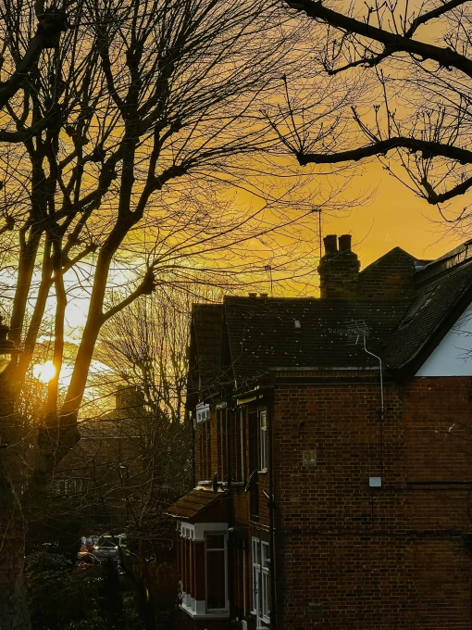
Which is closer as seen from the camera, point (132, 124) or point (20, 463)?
point (132, 124)

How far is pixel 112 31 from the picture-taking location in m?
11.7

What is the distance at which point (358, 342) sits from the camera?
80.3 feet

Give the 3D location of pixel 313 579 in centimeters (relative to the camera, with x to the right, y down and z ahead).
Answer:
(161, 552, 2048)

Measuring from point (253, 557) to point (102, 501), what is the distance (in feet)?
29.2

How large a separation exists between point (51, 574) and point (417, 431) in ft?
39.5

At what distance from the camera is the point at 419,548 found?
20513mm

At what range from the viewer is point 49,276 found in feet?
43.5

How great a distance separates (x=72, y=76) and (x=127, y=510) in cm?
1614

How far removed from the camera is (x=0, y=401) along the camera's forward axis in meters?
13.5

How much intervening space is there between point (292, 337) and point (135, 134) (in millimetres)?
13029

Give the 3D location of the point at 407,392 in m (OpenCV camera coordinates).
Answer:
(3.72, 1.67, 21.18)

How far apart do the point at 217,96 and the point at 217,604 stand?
1875 centimetres

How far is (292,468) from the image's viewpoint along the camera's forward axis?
2093 centimetres

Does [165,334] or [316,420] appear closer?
[316,420]

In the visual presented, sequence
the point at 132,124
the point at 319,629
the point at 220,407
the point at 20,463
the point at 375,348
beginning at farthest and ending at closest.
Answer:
the point at 220,407 → the point at 375,348 → the point at 319,629 → the point at 20,463 → the point at 132,124

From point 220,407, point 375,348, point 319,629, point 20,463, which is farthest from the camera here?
point 220,407

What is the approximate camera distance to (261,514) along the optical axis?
73.4 ft

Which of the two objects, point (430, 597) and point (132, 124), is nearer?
point (132, 124)

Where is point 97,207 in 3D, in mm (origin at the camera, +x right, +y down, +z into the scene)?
(-1828, -1412, 12897)

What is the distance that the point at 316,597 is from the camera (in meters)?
20.4

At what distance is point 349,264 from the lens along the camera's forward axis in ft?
92.5

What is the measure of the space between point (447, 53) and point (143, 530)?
23995 mm
